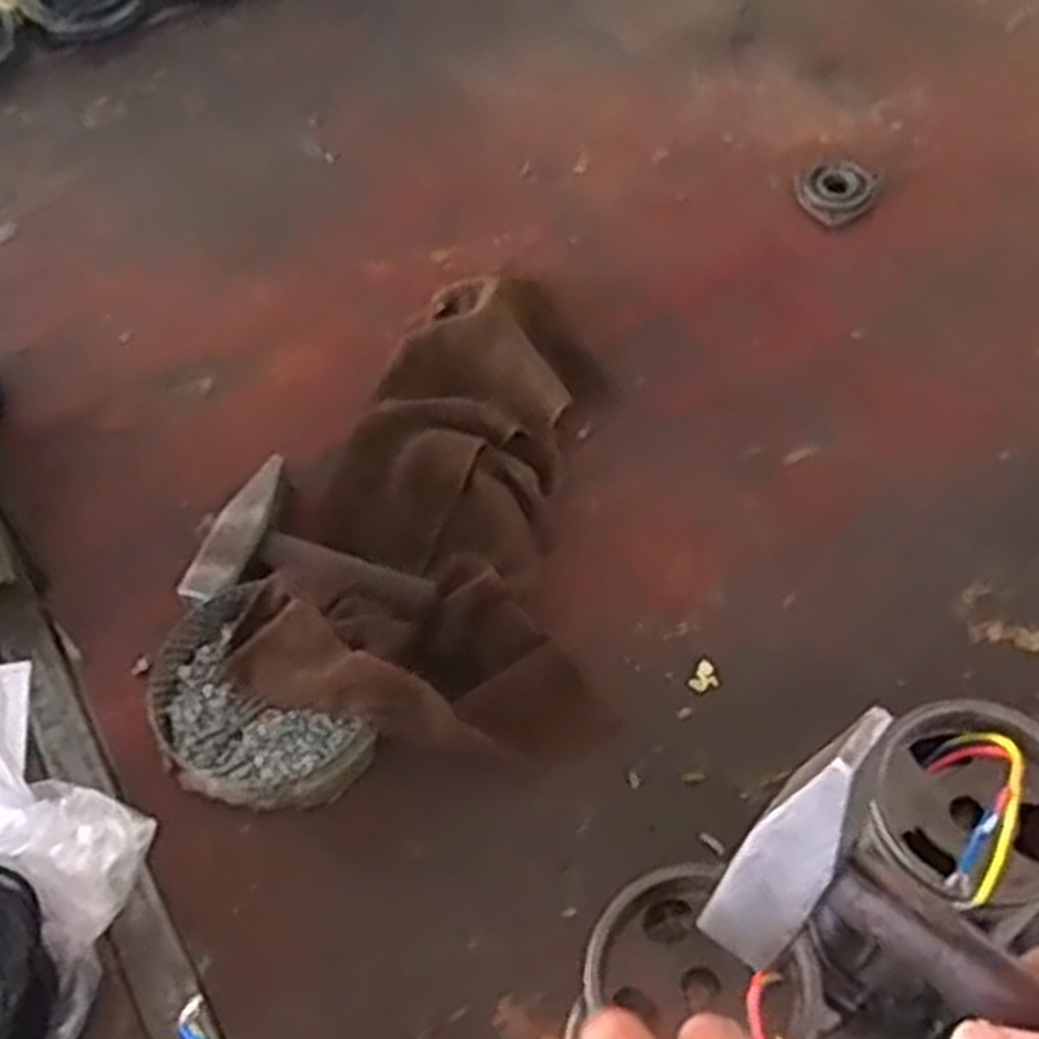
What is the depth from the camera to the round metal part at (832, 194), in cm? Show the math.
Opposite edges: (794, 192), (880, 192)
Physical size parallel to the image plane ≈ 6.9 cm
Size in the image = 880 − 794 = 86 px
Focal length ≈ 1200 px
Distance from the camera = focal length × physical size / size in the image = 1200 × 6.9 / 86 = 96.3 cm
